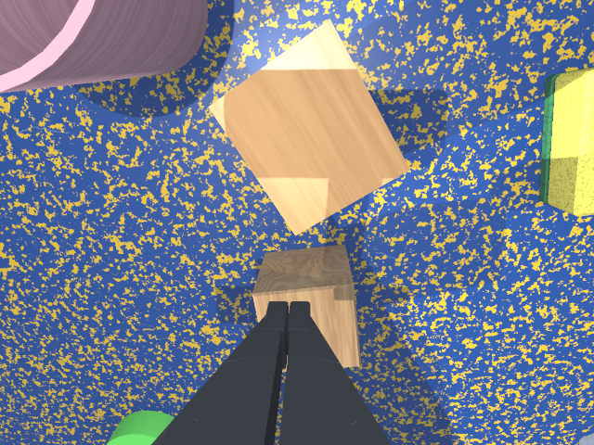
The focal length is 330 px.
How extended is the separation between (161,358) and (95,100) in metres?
0.169

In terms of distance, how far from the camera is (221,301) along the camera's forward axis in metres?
0.213

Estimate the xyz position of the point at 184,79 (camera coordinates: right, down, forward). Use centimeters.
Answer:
(-5.8, -7.3, 16.9)

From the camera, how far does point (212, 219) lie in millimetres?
194

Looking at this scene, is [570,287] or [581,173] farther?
[570,287]

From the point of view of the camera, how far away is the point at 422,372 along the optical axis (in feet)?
0.736

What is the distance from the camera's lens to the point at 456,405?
0.233 meters

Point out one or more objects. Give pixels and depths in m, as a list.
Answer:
- block (318,286): 0.153 m

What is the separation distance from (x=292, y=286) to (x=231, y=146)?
0.082m

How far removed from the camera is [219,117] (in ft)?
0.372

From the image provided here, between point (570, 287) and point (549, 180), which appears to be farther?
point (570, 287)

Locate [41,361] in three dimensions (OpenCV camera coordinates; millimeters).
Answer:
(-182, 99, 236)

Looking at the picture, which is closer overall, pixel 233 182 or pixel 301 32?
pixel 301 32

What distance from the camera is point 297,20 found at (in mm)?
158

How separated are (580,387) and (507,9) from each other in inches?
9.40

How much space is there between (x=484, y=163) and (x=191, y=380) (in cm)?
23.4

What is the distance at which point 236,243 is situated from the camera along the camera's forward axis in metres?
0.199

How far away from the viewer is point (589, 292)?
0.199 metres
